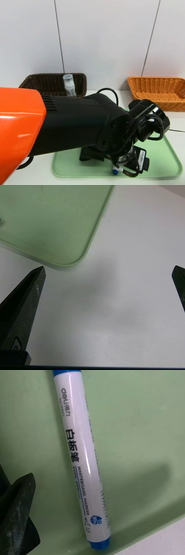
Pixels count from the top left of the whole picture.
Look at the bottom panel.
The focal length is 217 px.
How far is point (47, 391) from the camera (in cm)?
12.7
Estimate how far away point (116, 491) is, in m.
0.148
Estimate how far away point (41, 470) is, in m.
0.139
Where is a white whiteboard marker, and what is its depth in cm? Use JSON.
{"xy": [85, 466], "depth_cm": 12.3}
